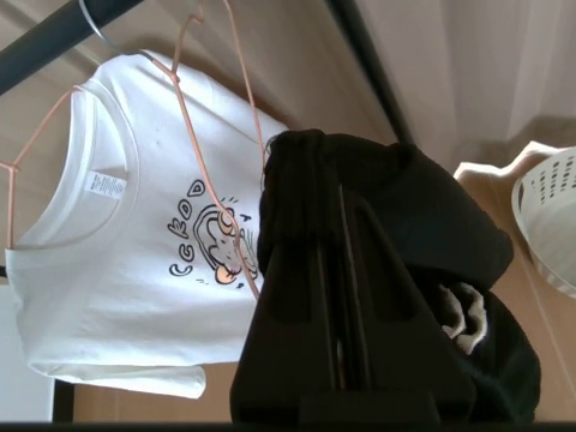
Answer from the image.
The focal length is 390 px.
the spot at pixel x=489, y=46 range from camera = 75 cm.
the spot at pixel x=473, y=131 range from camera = 110 cm.
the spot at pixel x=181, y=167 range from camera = 61 cm.
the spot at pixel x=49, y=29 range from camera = 26 cm.
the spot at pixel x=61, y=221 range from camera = 47 cm.
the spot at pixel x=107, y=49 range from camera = 57 cm.
